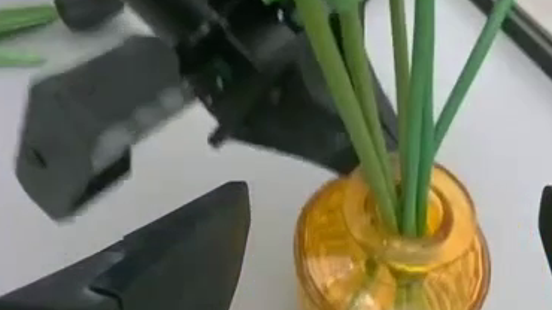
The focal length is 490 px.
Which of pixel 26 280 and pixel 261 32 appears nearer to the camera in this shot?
pixel 261 32

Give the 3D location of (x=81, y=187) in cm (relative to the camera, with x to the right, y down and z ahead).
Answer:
(-5.3, 0.9, 14.5)

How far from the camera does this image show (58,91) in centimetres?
12.9

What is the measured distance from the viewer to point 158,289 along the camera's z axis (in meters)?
0.071

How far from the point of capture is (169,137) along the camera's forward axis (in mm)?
300

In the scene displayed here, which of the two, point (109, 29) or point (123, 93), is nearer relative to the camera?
point (123, 93)

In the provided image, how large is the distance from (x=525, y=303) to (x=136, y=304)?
0.761 ft

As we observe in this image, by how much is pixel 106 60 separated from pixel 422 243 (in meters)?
0.100

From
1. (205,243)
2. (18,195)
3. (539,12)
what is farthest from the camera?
(539,12)

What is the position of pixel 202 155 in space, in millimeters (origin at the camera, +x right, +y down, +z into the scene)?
(-42, 0, 293)

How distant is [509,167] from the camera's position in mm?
288

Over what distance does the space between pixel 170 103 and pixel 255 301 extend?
129 mm

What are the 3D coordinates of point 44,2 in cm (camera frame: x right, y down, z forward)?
(-16.4, -11.0, 36.6)

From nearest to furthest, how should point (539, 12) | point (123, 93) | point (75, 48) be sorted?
point (123, 93) < point (75, 48) < point (539, 12)

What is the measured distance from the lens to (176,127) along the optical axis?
0.306 m

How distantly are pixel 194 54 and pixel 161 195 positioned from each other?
0.133 meters

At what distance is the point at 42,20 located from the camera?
1.154 ft

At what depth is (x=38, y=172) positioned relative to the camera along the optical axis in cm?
14.7

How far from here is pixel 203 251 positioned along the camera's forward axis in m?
0.084

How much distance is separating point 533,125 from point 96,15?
0.310 meters

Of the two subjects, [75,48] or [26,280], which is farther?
[75,48]

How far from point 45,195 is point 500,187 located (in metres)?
0.240

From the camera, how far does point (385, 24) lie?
37.1 centimetres
